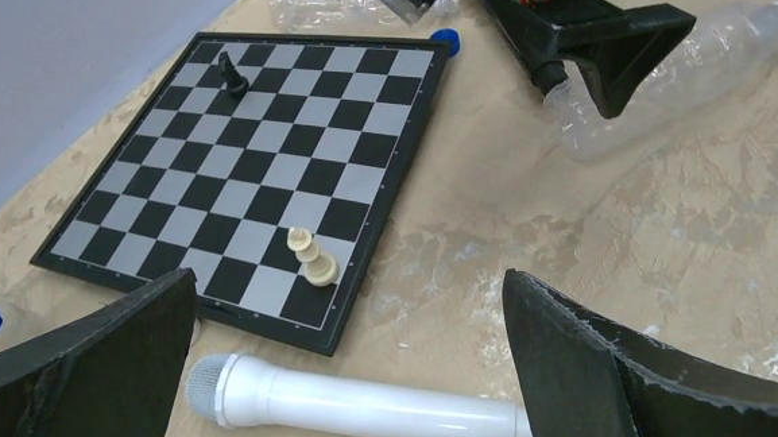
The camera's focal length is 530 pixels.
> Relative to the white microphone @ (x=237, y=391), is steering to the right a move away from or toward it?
away from
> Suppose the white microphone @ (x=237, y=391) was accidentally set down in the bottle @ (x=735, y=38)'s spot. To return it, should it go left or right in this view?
left
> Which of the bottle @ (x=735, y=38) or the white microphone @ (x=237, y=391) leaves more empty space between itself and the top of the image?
the white microphone
